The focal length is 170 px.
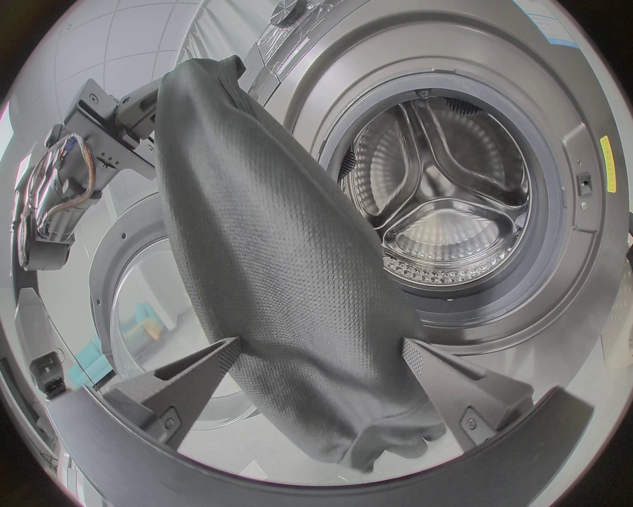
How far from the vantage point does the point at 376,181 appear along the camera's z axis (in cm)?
46.9

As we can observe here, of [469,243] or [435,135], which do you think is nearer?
[435,135]

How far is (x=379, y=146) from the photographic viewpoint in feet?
1.378

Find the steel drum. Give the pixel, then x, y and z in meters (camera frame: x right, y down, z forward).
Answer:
(448, 192), at (0.329, -0.152, 0.351)

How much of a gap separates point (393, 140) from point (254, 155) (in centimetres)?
46.2

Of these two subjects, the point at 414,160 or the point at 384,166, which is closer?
the point at 414,160

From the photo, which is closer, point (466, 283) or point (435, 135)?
point (466, 283)

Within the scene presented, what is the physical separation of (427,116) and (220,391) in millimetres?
737

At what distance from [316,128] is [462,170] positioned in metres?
0.355

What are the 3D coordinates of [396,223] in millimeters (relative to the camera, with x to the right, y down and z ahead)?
(242, -89, 489)

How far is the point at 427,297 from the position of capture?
10.47 inches

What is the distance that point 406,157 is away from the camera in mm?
372

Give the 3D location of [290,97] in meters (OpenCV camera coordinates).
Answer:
(-0.035, -0.211, 0.181)

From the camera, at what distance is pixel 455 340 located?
20.7cm

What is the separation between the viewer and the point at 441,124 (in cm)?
28.0

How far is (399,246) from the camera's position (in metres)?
0.504

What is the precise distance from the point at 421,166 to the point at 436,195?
0.277ft

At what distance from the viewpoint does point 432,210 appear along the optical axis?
0.402 metres
